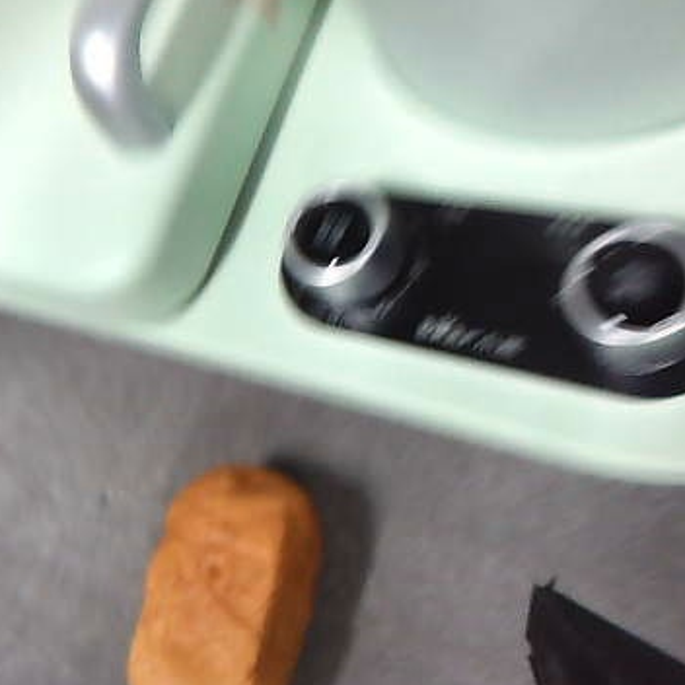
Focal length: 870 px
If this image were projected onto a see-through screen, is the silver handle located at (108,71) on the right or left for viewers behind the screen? right
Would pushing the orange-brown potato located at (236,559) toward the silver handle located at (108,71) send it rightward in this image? no
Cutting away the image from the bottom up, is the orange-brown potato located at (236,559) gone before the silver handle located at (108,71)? yes
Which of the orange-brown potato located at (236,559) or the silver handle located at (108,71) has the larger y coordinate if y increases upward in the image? the silver handle
